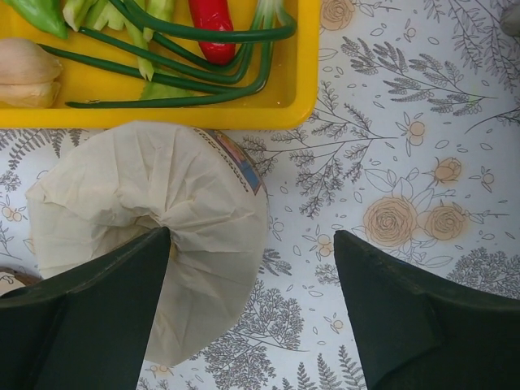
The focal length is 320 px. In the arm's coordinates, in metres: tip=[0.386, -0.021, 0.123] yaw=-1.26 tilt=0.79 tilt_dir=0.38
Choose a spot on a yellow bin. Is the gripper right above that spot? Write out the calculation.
Yellow bin: at (279, 114)
Going straight down, the gripper lands at: (250, 236)
Error right in the image: about 0.013 m
Error up in the image: about 0.063 m
Image right, in the arm's axes = (cos(yaw), sin(yaw)) = (cos(-1.26), sin(-1.26)) = (0.306, -0.952)
Image up, in the arm's axes = (-sin(yaw), cos(yaw)) = (0.952, 0.306)
Move = error right * image right + error up * image up = 0.013 * (0.306, -0.952) + 0.063 * (0.952, 0.306) = (0.064, 0.007) m
Target = tip + move = (0.386, -0.021) + (0.064, 0.007) = (0.450, -0.014) m
Length of the move = sqrt(0.064^2 + 0.007^2) = 0.064 m
Lined up (within 0.02 m)? 0.064 >= 0.02, so no
